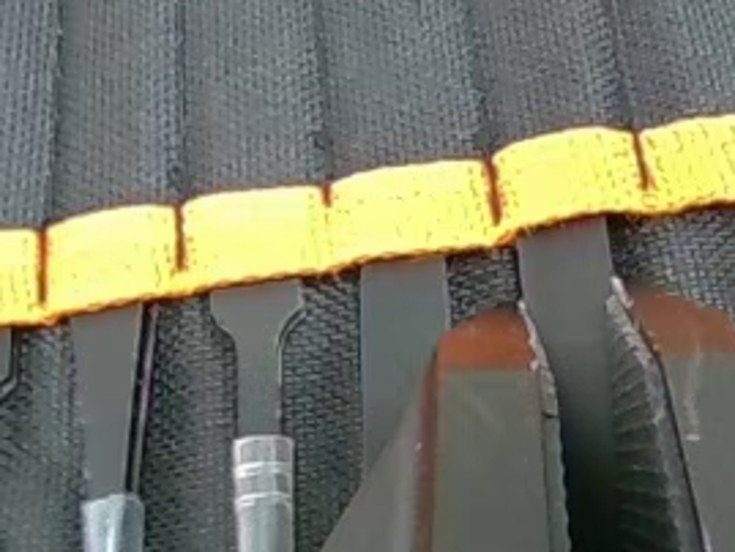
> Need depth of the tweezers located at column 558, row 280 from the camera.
10.6 cm
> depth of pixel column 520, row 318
9.0 cm
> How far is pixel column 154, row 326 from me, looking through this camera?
11.0 cm
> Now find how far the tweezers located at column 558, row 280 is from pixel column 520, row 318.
1.8 cm
